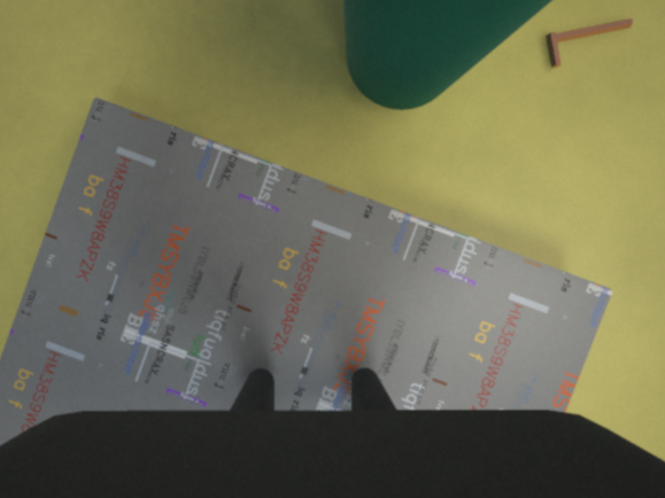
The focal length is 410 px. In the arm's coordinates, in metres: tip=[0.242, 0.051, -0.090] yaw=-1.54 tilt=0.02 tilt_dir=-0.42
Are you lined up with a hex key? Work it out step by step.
Hex key: pixel (580, 33)
Where the gripper would land: (312, 392)
Offset right in the picture: about 0.128 m
Offset up in the picture: about 0.159 m
Picture right, in the arm's axes = (cos(yaw), sin(yaw)) = (cos(-1.54), sin(-1.54)) = (0.031, -1.000)
Picture up, in the arm's axes = (-sin(yaw), cos(yaw)) = (1.000, 0.031)
Move = offset right * picture right + offset up * picture up = 0.128 * (0.031, -1.000) + 0.159 * (1.000, 0.031) = (0.163, -0.123) m
New position = tip + move = (0.242, 0.051) + (0.163, -0.123) = (0.405, -0.072) m
Distance to move = sqrt(0.163^2 + (-0.123)^2) = 0.204 m
Lined up (within 0.02 m)? 0.204 >= 0.02, so no
